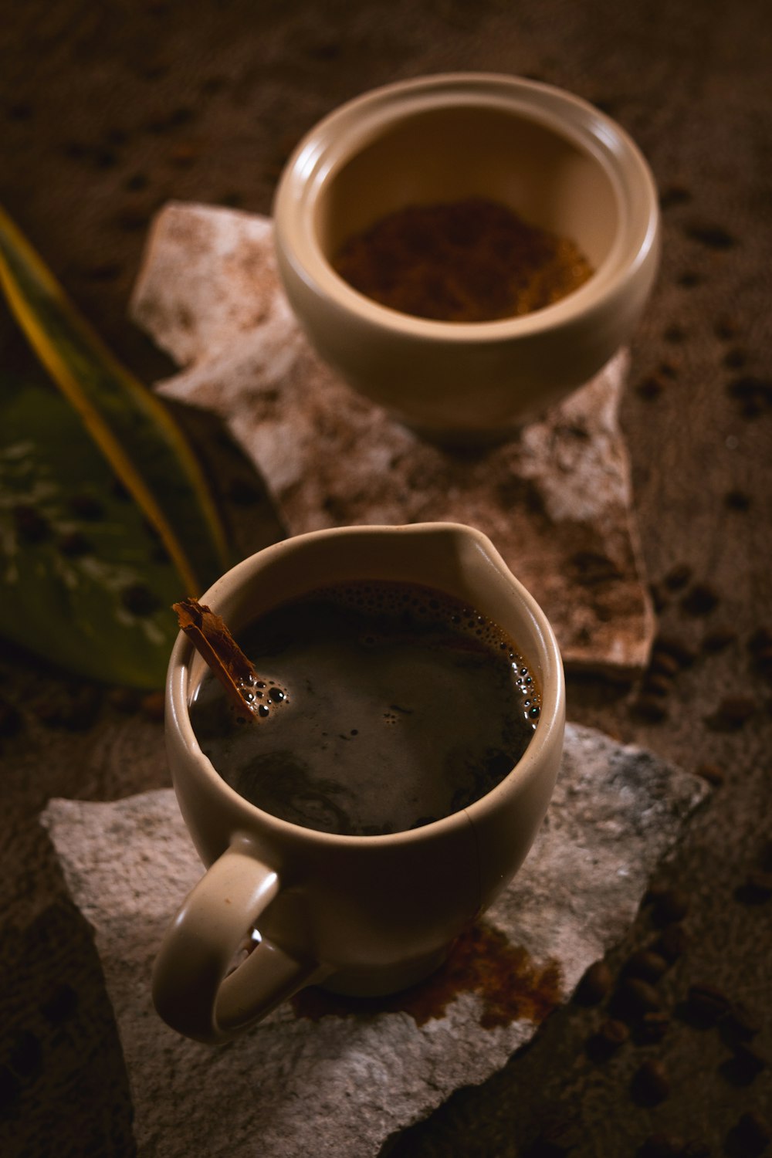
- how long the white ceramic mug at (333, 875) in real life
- 102 millimetres
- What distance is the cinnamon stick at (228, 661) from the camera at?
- 310 millimetres
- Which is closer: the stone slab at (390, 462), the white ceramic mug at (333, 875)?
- the white ceramic mug
